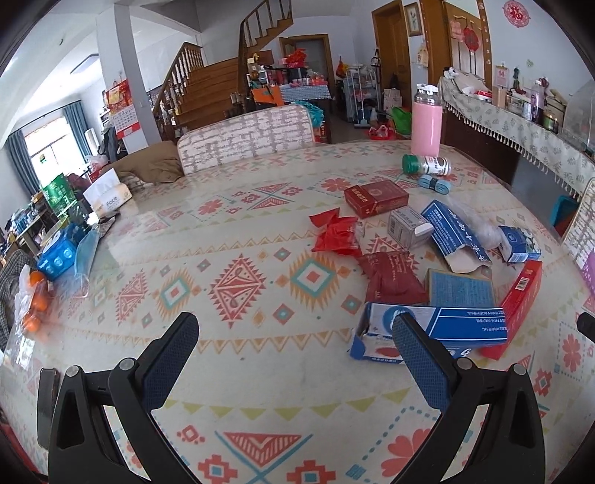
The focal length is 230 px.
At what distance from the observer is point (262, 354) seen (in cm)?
20.0

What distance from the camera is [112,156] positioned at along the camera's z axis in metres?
1.996

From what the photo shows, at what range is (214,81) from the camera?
9.955ft

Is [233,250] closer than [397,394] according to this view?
No

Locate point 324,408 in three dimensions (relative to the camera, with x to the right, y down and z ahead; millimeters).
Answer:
(23, 132, 154)

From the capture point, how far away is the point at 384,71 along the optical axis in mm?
2663

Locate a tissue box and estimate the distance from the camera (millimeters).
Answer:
(108, 196), 524 millimeters

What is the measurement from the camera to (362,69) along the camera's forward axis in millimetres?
2758

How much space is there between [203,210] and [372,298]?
35.6 cm

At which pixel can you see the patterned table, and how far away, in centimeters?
[260,357], 19.7 centimeters

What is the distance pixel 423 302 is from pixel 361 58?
15.821 feet

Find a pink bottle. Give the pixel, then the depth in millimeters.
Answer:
(426, 125), 370 millimeters

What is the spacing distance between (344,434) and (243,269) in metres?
0.222

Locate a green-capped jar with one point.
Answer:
(428, 165)

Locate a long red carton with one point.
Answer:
[521,302]

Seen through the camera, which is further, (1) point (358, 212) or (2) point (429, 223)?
(1) point (358, 212)

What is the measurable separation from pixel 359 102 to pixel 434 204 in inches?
150.36

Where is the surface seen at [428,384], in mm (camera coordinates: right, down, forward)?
(50, 52, 65)

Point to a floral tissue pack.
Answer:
[519,244]

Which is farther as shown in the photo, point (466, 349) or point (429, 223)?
point (429, 223)

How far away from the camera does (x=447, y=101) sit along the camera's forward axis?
1089 millimetres

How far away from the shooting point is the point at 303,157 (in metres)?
0.542

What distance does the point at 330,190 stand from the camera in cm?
39.9
